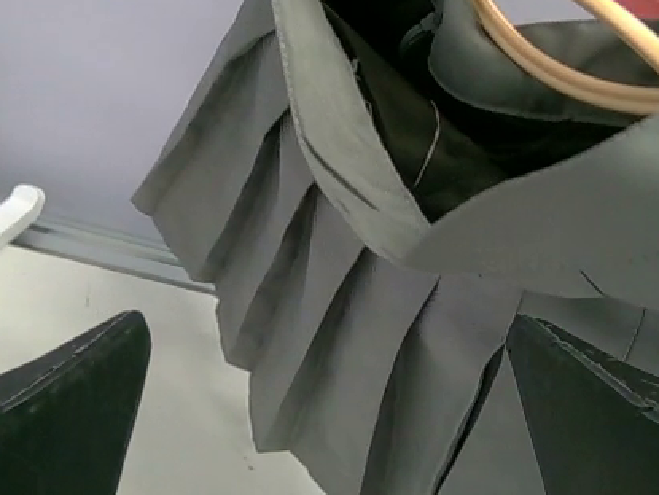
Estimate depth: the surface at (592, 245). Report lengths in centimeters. 17.0
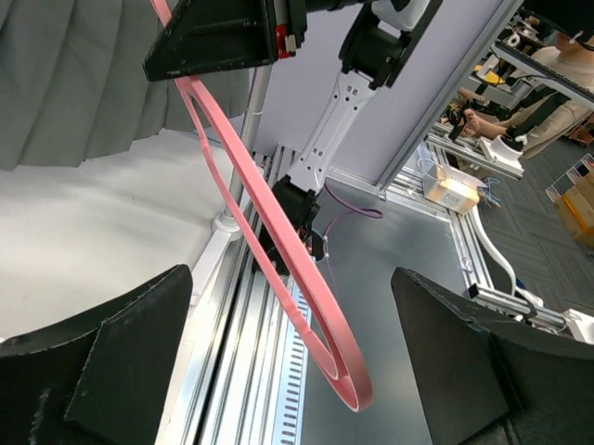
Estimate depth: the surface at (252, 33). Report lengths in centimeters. 22.8
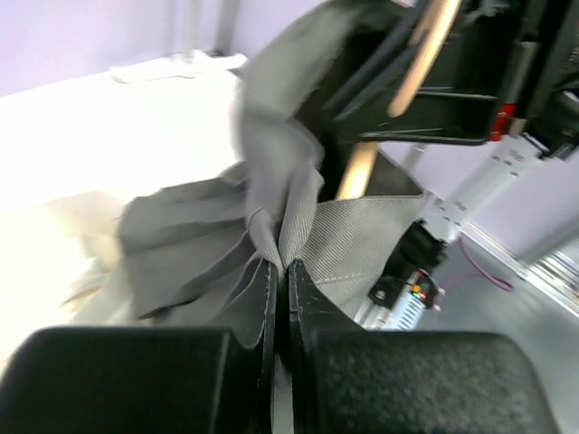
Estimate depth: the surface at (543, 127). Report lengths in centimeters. 45.9
